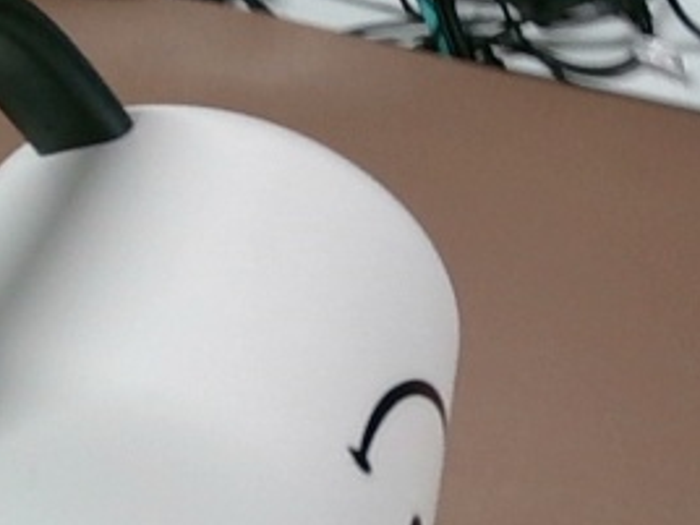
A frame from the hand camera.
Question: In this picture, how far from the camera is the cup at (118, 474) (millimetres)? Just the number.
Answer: 116

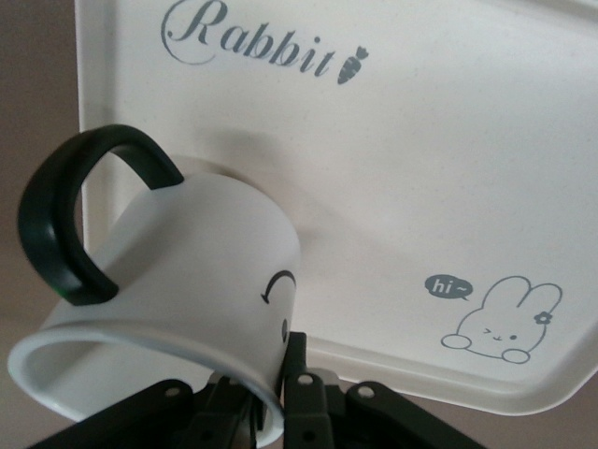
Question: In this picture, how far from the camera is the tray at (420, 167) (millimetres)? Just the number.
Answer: 174

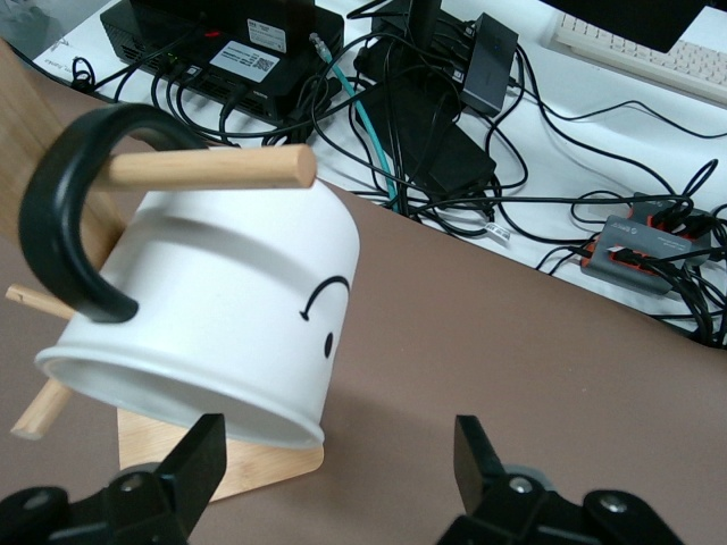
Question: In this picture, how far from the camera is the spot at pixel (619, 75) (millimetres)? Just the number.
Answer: 683

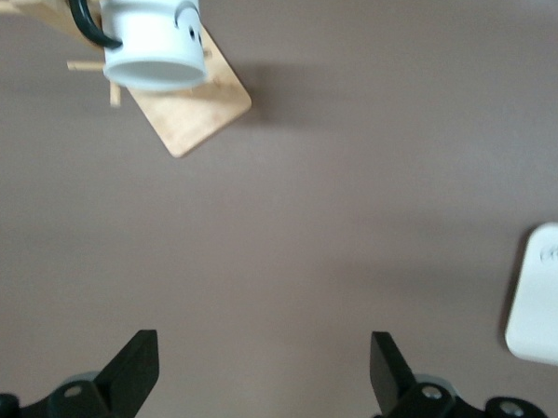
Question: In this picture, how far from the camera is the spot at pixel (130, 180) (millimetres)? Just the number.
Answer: 626

